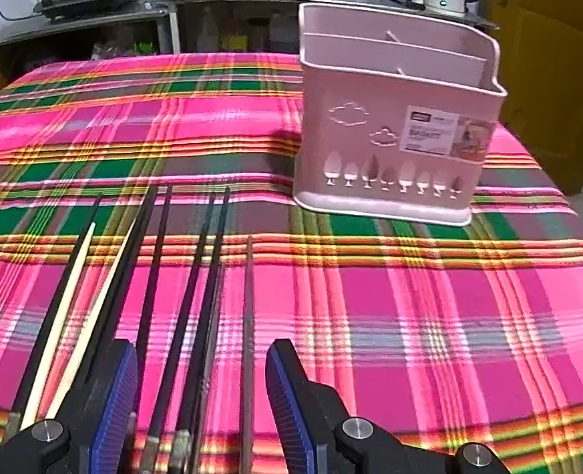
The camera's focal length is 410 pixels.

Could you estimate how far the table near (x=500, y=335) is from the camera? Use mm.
roughly 235 millimetres

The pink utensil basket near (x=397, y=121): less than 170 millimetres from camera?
no

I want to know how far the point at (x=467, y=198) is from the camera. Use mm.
roughly 305 millimetres

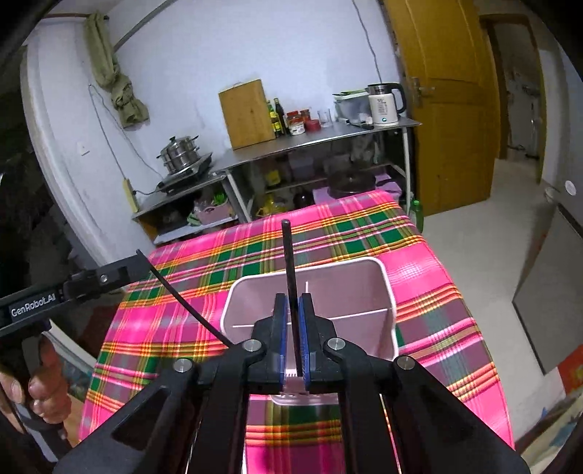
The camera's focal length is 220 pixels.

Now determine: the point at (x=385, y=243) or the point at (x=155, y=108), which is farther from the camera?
the point at (x=155, y=108)

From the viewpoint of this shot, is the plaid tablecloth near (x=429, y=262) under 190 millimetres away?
no

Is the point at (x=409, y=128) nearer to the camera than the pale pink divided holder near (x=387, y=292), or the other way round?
the pale pink divided holder near (x=387, y=292)

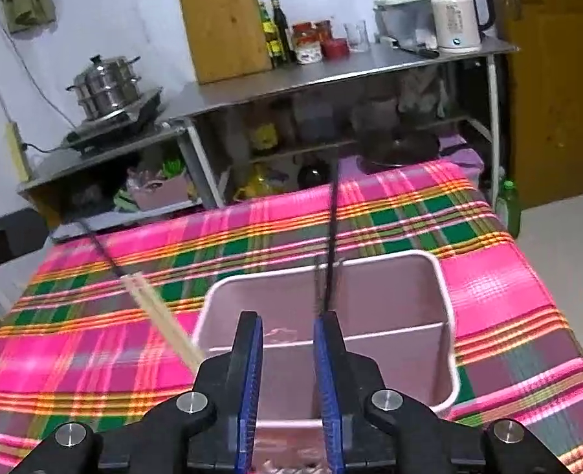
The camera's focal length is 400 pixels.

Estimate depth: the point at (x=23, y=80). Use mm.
roughly 1295 millimetres

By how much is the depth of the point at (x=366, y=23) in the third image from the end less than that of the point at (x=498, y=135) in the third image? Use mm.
951 millimetres

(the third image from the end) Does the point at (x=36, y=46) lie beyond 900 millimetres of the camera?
yes

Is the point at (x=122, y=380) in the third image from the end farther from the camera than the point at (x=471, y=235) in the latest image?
no

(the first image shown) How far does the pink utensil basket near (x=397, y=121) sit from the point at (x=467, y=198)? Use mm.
roughly 90 millimetres

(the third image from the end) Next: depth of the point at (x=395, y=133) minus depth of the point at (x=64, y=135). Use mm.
roughly -118 millimetres

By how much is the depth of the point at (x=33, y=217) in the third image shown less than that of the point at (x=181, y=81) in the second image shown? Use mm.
993 millimetres

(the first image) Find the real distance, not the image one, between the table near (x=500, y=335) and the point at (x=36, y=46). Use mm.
roughly 1697 millimetres

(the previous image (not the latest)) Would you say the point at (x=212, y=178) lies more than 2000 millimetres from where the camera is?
no

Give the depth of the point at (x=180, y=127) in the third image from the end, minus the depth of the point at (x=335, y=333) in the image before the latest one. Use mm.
313 millimetres

